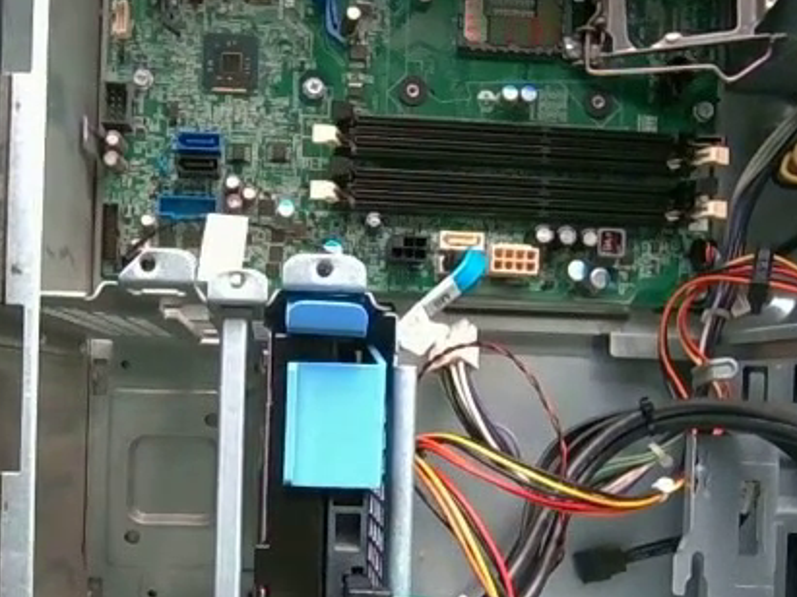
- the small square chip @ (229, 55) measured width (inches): 0.8
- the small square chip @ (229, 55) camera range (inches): 11.7
